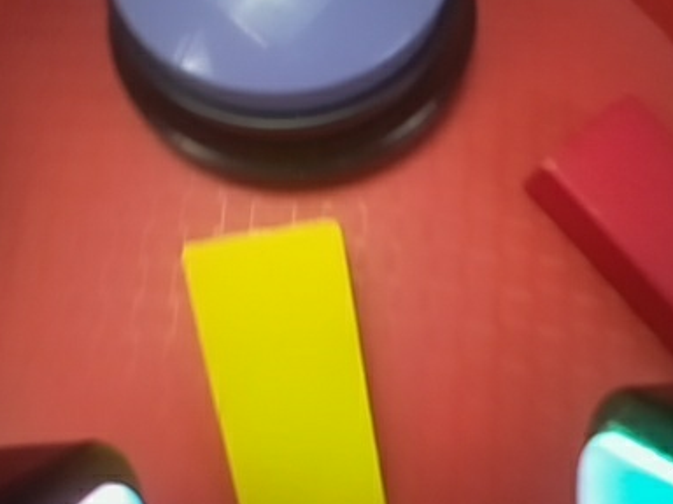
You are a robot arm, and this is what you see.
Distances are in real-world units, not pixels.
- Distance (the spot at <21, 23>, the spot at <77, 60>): 2.0 cm
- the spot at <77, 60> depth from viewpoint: 14.8 cm
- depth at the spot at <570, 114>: 14.2 cm
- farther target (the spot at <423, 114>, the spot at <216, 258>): The spot at <423, 114>
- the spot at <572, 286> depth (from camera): 13.2 cm
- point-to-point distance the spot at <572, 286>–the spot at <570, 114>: 4.4 cm
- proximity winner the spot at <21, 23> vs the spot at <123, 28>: The spot at <123, 28>
